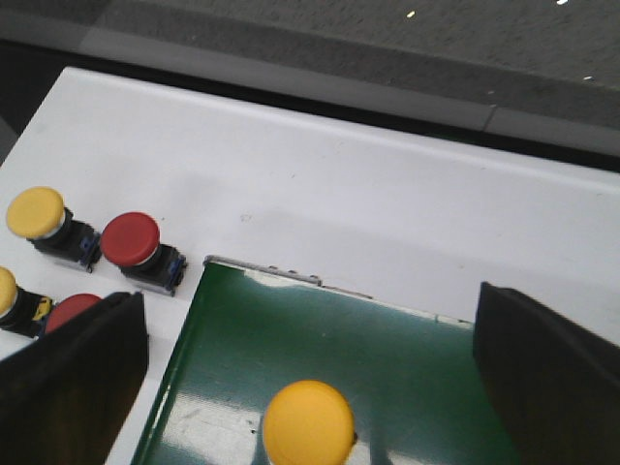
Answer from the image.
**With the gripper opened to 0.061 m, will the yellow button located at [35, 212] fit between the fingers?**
yes

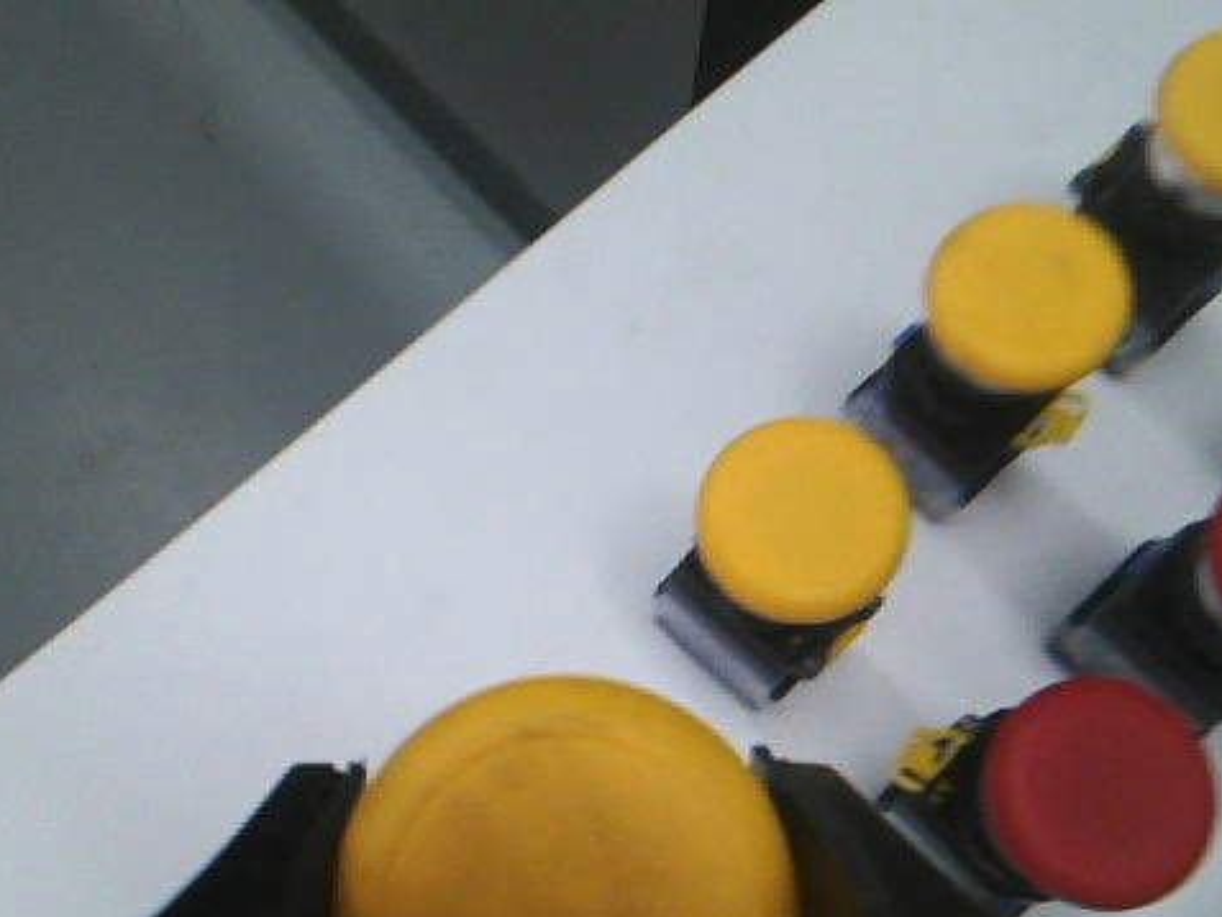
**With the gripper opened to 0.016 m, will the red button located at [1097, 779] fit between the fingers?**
no

